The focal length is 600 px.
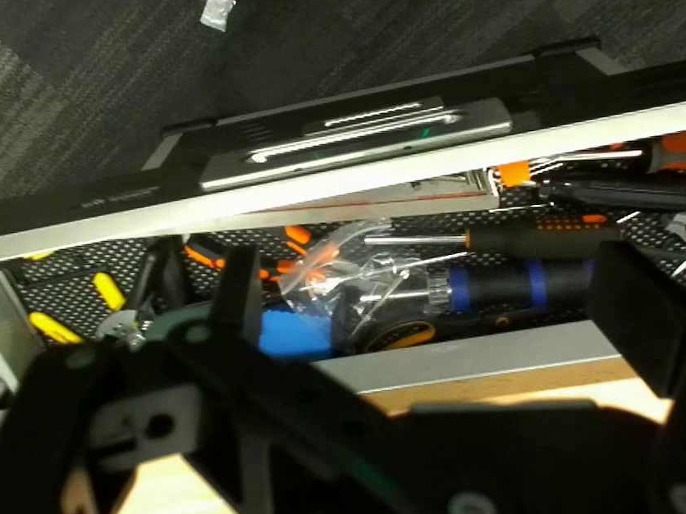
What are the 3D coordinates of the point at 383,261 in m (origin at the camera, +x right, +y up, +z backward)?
(0.034, -0.004, -0.507)

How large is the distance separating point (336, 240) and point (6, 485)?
0.429 meters

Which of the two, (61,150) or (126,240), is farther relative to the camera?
(61,150)

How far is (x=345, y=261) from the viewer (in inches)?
20.00

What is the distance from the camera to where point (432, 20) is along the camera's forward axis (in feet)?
3.809

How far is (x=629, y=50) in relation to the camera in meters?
1.179

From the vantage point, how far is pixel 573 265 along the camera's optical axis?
0.488 m

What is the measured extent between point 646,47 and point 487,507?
132.3 centimetres

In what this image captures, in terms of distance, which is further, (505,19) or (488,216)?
(505,19)

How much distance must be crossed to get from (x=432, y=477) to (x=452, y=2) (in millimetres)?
1205

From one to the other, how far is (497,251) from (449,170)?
9.4cm

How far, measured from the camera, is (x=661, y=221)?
0.492m

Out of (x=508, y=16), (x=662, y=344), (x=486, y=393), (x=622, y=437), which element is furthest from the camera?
(x=508, y=16)

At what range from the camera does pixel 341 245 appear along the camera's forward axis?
0.505 meters

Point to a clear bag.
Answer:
(339,279)

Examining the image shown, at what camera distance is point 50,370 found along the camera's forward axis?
0.333 ft

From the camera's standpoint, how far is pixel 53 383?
98 mm

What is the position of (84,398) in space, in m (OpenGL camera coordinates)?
(-0.041, -0.022, -0.095)
